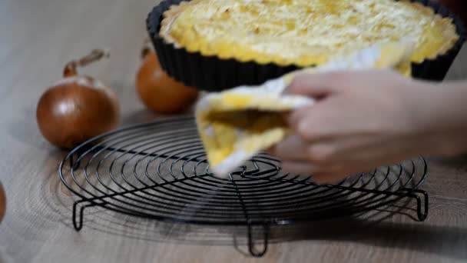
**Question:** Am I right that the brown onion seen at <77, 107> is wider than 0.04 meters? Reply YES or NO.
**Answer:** YES

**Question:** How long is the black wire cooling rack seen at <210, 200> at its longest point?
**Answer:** 0.307 meters

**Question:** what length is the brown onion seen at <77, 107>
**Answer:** 0.096 meters

